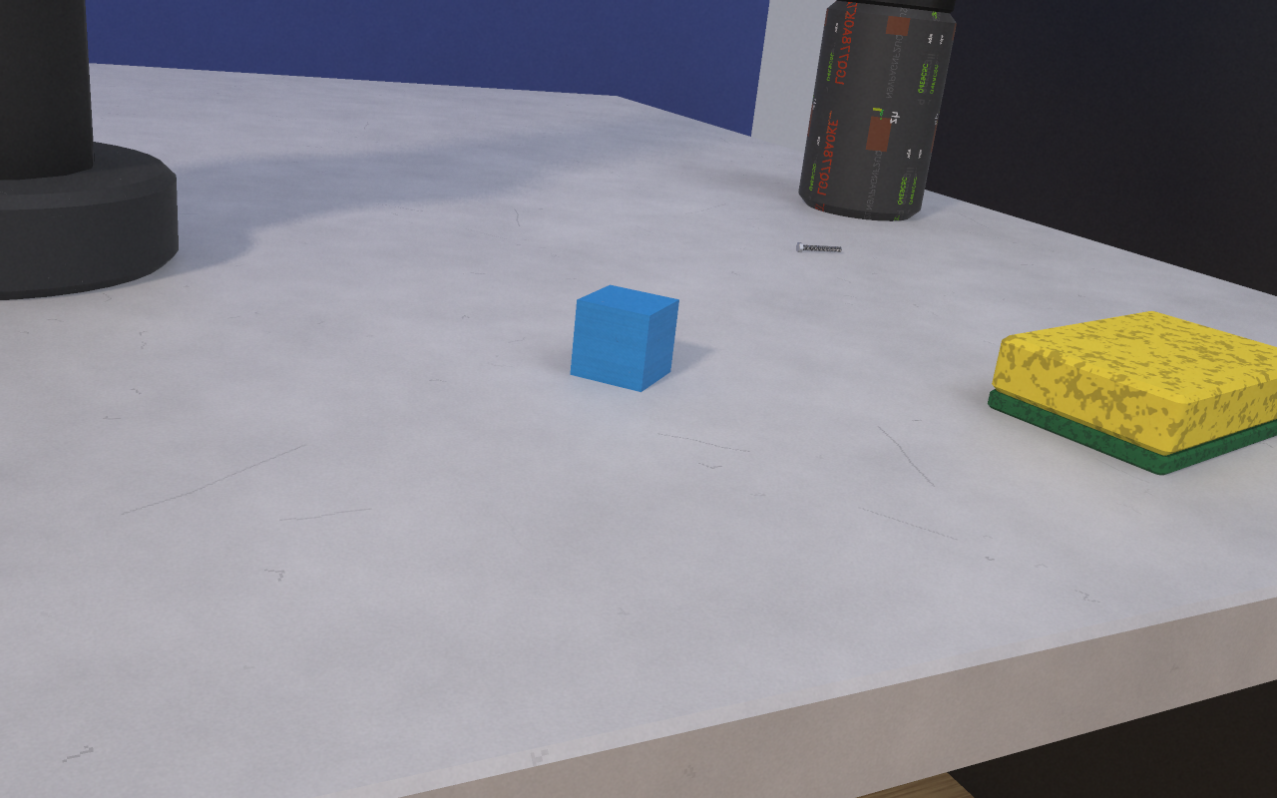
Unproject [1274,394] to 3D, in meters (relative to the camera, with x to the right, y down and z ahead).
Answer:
(0.206, -0.001, 0.368)

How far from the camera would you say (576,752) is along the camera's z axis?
7.49 inches

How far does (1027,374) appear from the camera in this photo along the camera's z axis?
36.6cm

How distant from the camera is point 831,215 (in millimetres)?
696

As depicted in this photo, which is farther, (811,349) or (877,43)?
(877,43)

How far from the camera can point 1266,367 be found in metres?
0.369

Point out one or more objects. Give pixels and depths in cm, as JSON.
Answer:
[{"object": "cube", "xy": [624, 337], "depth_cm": 35.5}, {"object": "sponge", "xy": [1141, 388], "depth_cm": 33.7}]

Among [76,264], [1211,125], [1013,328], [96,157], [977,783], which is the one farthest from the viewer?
[977,783]

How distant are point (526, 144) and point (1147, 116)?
1.888 ft

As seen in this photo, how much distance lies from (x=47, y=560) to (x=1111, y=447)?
0.949 feet

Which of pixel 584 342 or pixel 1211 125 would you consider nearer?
pixel 584 342

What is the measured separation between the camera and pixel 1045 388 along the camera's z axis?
36.2cm

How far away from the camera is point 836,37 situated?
673 mm

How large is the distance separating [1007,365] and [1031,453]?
3.9cm

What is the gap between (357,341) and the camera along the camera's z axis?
0.375 meters

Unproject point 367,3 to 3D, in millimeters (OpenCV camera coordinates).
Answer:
(-890, -1300, 3728)

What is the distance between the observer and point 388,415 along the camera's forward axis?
12.49 inches

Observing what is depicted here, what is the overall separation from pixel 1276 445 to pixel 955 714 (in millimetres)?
209
